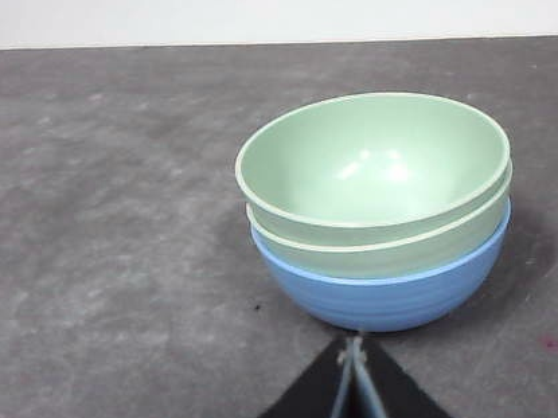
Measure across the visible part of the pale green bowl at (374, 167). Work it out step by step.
True size ≈ 12.7 cm
Edges: (241, 186), (509, 148)
Size in pixels = √((509 − 241)² + (186 − 148)²) = 271 px
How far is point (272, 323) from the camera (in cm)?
33.3
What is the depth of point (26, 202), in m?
0.482
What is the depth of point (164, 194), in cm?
47.2
